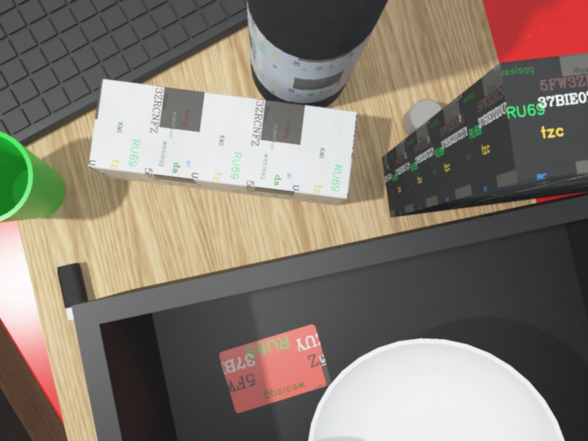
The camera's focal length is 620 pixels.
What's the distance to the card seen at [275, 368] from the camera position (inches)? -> 21.1
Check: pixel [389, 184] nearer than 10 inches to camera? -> no
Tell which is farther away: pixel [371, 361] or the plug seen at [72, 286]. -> plug seen at [72, 286]
